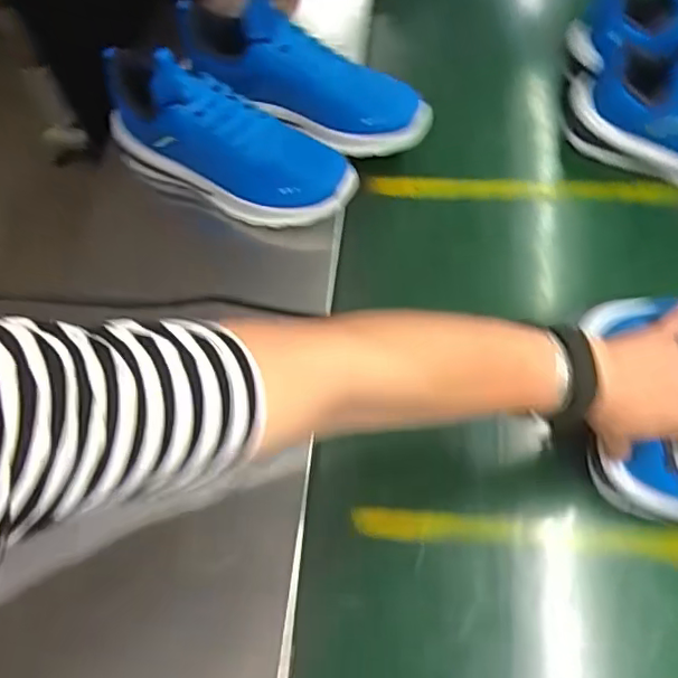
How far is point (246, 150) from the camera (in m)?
0.599
